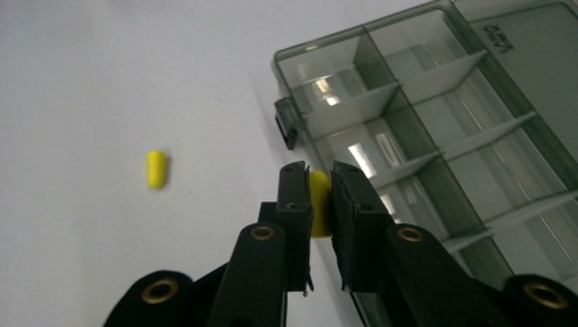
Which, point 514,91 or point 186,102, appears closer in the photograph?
point 514,91

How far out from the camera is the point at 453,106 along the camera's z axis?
21.8 cm

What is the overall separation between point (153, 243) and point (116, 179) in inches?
2.17

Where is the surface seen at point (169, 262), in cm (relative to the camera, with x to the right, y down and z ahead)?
(-7.6, 6.3, 18.9)

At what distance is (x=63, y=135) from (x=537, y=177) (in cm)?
33.9

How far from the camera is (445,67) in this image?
183mm

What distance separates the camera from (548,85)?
0.720ft

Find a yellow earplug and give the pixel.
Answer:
(318, 202)

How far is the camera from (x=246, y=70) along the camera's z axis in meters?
0.24

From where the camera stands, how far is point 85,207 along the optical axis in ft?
0.66

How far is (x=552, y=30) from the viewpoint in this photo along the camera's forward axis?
23.5 cm

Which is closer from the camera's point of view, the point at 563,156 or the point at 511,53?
the point at 563,156

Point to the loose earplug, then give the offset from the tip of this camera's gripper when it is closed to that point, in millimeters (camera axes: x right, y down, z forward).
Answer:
(156,168), offset (-98, -3, 87)

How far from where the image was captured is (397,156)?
20.6cm

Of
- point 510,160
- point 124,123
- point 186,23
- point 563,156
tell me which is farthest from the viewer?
point 186,23

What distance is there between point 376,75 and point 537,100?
0.410 ft

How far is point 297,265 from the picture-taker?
7.0 centimetres

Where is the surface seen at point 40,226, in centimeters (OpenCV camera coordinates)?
(-16.8, 4.3, 19.9)

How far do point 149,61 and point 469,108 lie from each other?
0.25 metres
